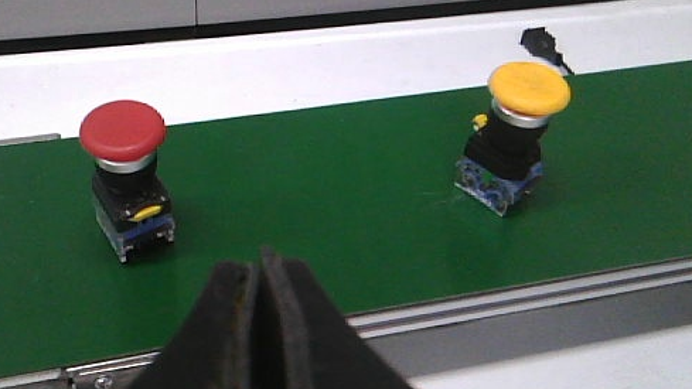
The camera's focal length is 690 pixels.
- Is the yellow button @ (531,89) too wide for a parallel gripper with a 6 centimeters stroke? Write 1 for yes and 0 for no.
- 0
- Determine if the yellow button @ (531,89) sits right or left of the red button @ (122,129) in the picture.
- Right.
- Considering the gripper fingers open to 6.5 centimeters, is the red button @ (122,129) narrow enough to fit between them? Write 1 for yes and 0 for no.
- 1
